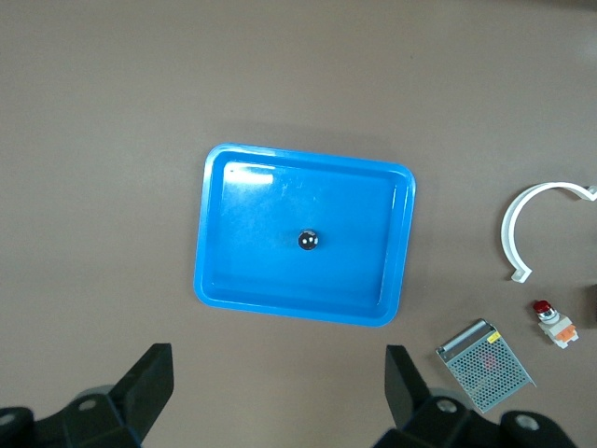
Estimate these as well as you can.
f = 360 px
Prompt: Verify: width of the blue tray > 20 centimetres?
Response: Yes.

